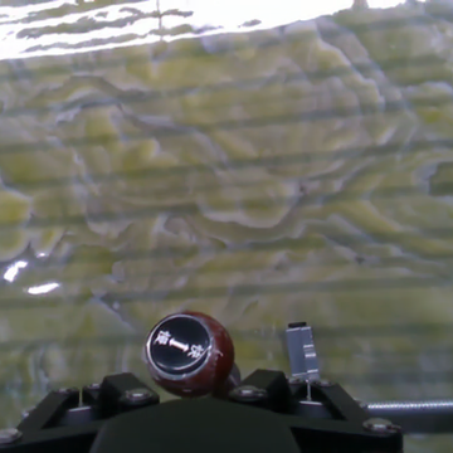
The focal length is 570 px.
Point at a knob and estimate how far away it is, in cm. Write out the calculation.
Position in the image: (190, 345)
Edge pixels: (146, 354), (233, 354)
Size in pixels = 233 - 146 = 87 px
Actual size ≈ 4.3 cm
Distance = focal length · actual size / size in pixels = 570 · 4.3 / 87 = 28.2 cm
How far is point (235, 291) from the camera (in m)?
0.521
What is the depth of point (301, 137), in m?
0.532
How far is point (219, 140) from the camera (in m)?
0.547
